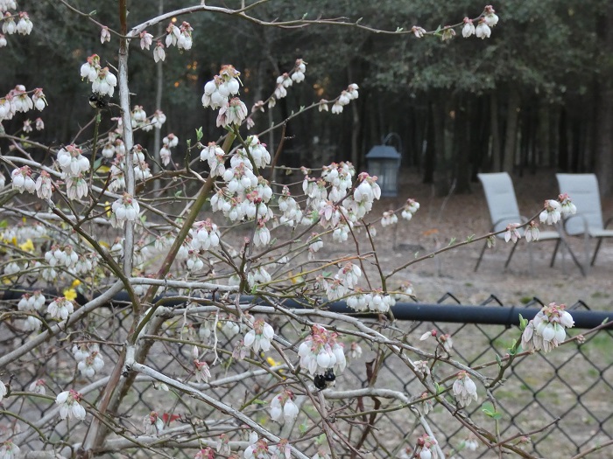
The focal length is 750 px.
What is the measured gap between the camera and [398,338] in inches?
56.3

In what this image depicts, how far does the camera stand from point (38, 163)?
1.61m

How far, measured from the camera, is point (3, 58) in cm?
1262

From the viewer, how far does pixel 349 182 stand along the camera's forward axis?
1507 millimetres

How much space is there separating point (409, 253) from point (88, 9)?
678 cm

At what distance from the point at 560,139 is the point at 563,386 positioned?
20.3 metres

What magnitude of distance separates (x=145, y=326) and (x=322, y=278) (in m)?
0.36

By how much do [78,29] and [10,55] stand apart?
1.21 meters

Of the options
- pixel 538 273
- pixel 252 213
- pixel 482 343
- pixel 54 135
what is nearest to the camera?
pixel 252 213

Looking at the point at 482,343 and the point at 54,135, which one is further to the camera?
the point at 54,135

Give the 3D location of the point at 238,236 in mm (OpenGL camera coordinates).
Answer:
(-915, -95, -10117)

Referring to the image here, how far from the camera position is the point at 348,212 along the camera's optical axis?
5.26 feet

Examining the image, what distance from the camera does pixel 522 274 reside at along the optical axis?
8.06 m

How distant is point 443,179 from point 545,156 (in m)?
14.6

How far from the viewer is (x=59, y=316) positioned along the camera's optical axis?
1.55 meters

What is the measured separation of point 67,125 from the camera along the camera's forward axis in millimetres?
14859

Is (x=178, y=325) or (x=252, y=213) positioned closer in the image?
(x=252, y=213)

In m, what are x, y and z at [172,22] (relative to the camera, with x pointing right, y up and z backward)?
(-0.31, 0.48, -1.72)

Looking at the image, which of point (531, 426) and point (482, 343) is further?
point (482, 343)

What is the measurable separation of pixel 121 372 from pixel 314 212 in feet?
1.67

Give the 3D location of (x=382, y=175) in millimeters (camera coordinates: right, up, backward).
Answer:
(1109, 795, -10984)

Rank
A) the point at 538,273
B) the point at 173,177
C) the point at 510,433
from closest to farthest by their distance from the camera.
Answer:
the point at 173,177 < the point at 510,433 < the point at 538,273

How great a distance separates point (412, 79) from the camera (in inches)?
510
